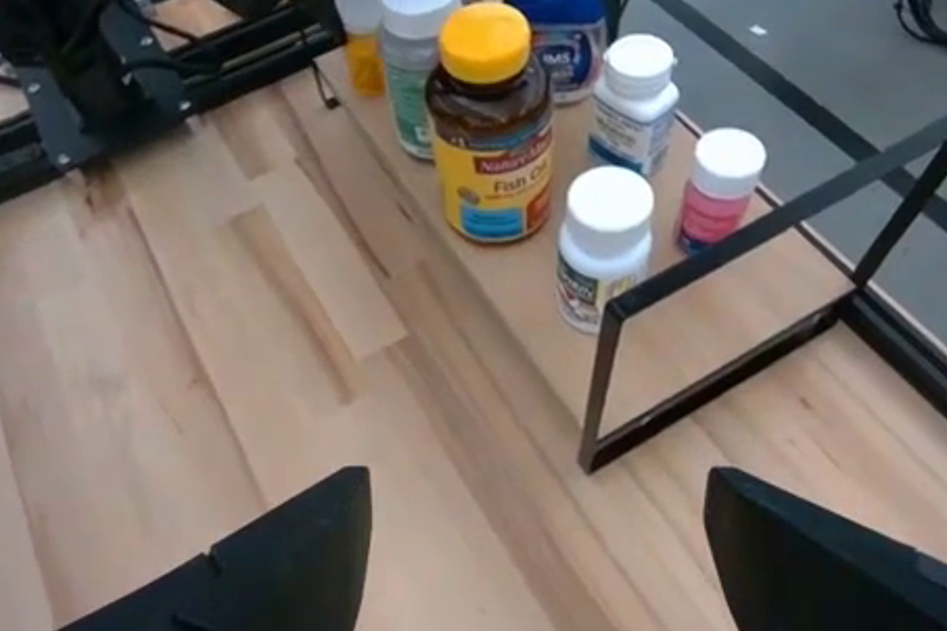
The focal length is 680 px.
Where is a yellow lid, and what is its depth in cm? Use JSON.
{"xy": [483, 34], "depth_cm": 34.9}
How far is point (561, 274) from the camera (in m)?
0.391
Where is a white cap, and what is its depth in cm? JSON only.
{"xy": [730, 151], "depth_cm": 37.5}
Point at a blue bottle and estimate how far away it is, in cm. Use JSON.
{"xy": [578, 40], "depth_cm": 46.1}
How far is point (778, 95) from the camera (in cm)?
175.5
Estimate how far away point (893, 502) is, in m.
0.401
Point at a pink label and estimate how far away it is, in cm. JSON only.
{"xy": [711, 216], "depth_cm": 39.6}
